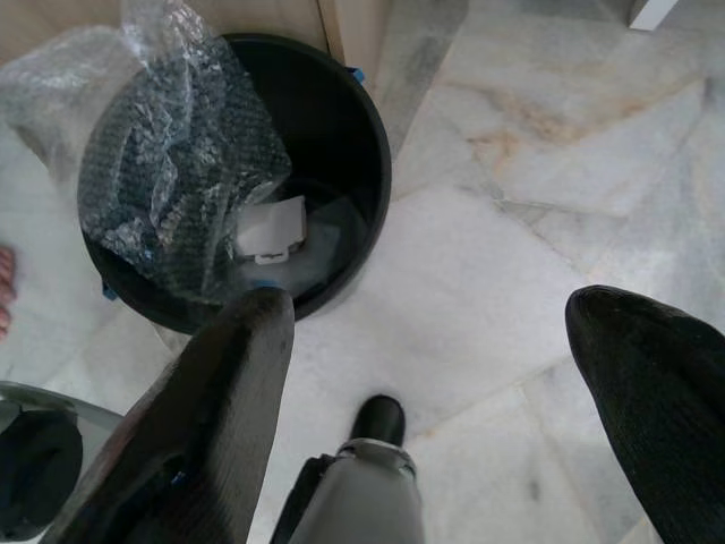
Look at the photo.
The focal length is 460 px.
please estimate depth for the spot at 525,349
Answer in m. Leave out the unit. -> 0.628
Point to the white scrap, then give the depth in m. -> 272,228, 0.626 m
How far from the spot at 597,71 is the spot at 247,227? Answer in m. Leave out the unit. -> 0.552
